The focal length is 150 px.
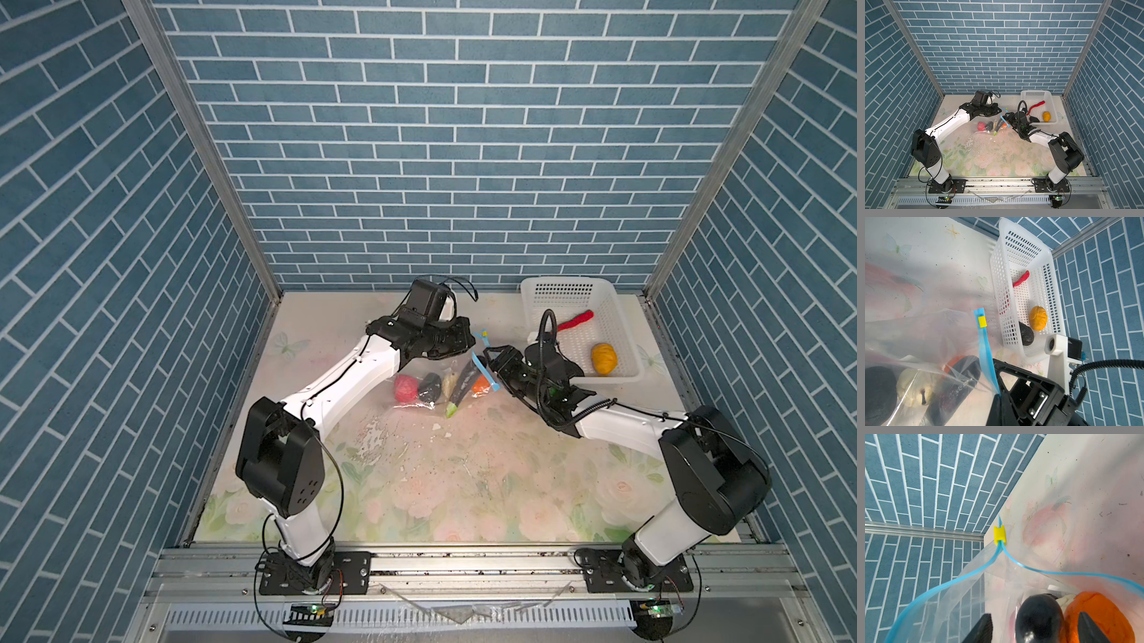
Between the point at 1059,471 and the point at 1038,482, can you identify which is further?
the point at 1038,482

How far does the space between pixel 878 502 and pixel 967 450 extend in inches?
14.58

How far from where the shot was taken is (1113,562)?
174mm

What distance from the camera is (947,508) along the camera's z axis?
0.640 m

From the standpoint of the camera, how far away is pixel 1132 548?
0.154 metres

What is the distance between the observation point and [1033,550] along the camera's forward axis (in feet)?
1.158

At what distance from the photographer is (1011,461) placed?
0.450m

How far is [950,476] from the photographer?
19.54 inches

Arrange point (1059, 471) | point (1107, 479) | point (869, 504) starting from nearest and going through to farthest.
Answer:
point (1107, 479), point (1059, 471), point (869, 504)

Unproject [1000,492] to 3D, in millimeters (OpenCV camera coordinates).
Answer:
(-8, -157, 569)

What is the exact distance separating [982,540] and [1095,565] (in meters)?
0.681

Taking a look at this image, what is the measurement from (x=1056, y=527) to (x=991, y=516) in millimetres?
455

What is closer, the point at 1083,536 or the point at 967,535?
the point at 1083,536

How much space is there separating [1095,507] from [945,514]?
592mm

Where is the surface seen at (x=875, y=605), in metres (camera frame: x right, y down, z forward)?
(-0.424, 0.208, 0.615)

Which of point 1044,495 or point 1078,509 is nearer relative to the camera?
point 1078,509

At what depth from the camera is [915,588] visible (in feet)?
2.198

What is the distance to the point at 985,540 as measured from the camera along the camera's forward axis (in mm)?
767

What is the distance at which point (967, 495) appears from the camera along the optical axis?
57.6cm

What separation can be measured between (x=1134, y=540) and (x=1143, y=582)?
0.044m

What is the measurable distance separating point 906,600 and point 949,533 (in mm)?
291

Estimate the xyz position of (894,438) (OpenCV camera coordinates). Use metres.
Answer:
(-0.244, -0.215, 0.396)

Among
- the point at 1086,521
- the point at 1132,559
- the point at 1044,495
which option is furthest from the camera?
the point at 1044,495
